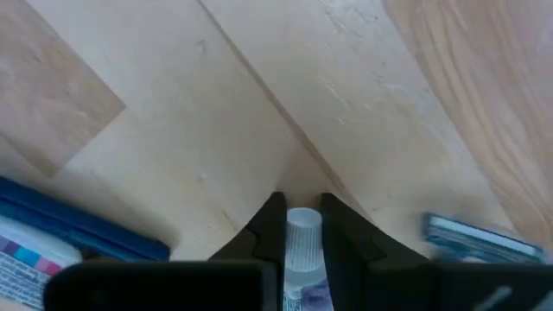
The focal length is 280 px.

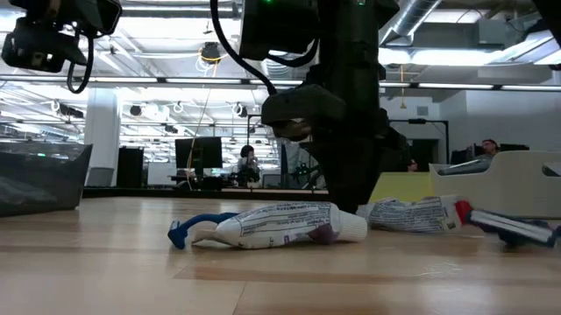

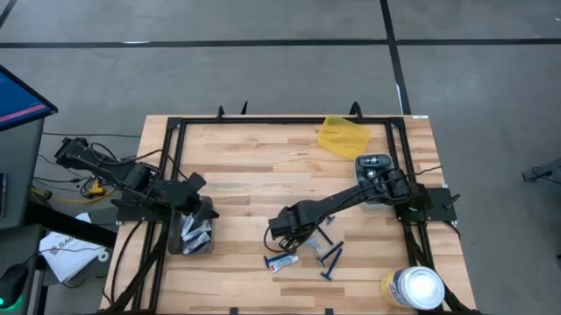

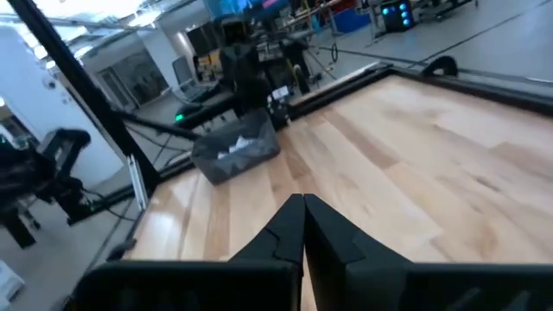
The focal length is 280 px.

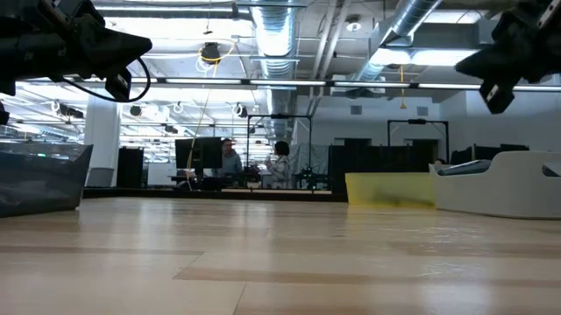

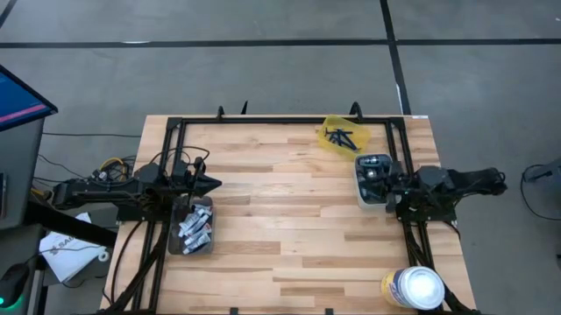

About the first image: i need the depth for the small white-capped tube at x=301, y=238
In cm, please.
10.3 cm.
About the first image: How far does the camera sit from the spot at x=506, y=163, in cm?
9.9 cm.
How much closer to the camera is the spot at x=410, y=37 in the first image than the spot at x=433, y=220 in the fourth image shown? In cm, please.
23.6 cm.
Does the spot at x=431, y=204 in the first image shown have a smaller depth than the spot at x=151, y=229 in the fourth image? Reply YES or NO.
YES.
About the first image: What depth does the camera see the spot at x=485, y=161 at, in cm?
10.0 cm.
